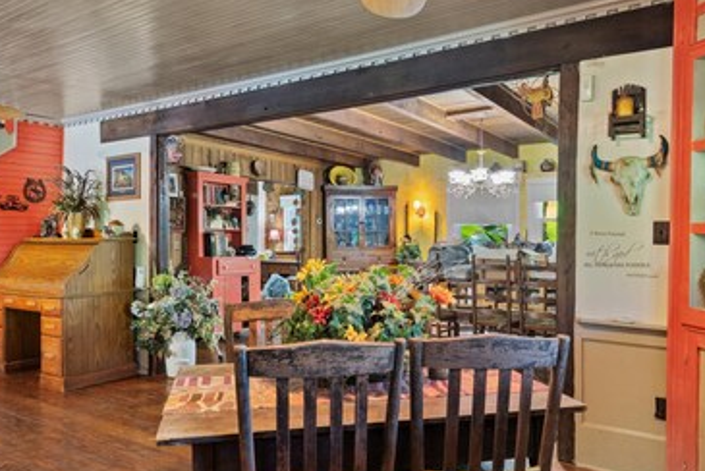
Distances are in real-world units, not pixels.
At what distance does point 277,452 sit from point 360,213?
711 cm

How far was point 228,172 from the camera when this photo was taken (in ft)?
22.9

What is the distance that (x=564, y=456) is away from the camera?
326 cm

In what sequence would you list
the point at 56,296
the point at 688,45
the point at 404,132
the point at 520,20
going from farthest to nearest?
the point at 404,132 > the point at 56,296 > the point at 520,20 > the point at 688,45

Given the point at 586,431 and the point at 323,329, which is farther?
the point at 586,431

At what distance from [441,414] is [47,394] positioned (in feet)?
13.4

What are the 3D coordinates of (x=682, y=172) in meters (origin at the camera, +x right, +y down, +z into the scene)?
(1.62, -0.30, 2.83)

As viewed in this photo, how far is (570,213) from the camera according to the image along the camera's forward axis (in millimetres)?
3255

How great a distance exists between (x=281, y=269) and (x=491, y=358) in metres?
6.11

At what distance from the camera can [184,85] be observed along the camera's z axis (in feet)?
16.0

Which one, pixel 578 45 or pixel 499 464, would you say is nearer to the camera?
pixel 499 464

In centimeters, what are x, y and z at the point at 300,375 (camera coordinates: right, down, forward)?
(-14, 38, 152)

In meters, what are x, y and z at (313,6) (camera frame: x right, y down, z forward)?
(-0.22, -1.29, 3.24)

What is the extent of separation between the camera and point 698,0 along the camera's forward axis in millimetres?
2780

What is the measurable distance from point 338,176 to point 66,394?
16.5 ft

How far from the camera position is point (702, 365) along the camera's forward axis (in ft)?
8.87

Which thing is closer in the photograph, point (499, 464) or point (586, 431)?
point (499, 464)

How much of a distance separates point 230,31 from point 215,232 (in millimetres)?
3201

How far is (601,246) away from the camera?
3.16 metres

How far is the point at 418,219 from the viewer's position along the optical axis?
9461 mm

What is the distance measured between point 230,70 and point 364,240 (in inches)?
178

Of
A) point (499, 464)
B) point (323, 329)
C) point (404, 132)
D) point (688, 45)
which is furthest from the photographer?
point (404, 132)

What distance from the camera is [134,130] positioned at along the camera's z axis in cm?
551
